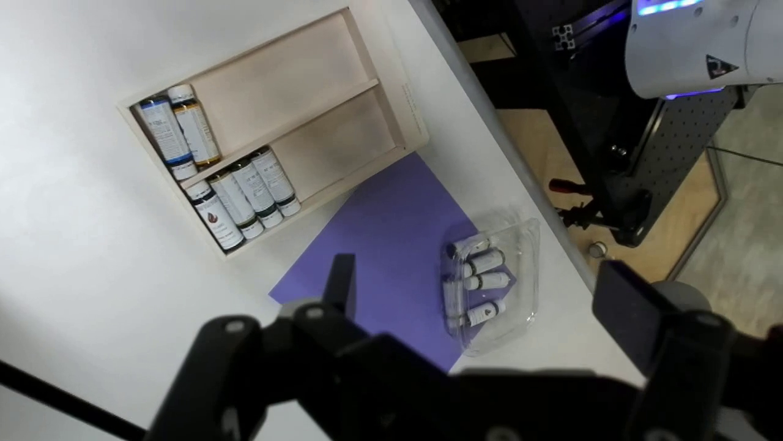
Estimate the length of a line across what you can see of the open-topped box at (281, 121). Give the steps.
Real size ≈ 28.3 cm
Endpoints: (169, 183), (398, 57)
Apparent size = sqrt((398 - 169)^2 + (183 - 57)^2) = 261 px
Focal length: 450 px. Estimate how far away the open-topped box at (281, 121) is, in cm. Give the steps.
Distance = focal length * real size / apparent size = 450 * 28.3 / 261 = 48.8 cm
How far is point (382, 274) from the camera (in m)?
0.61
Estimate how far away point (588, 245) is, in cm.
210.7
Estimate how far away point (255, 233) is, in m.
0.48
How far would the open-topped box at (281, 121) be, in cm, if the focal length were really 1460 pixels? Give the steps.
Distance = focal length * real size / apparent size = 1460 * 28.3 / 261 = 158.3 cm
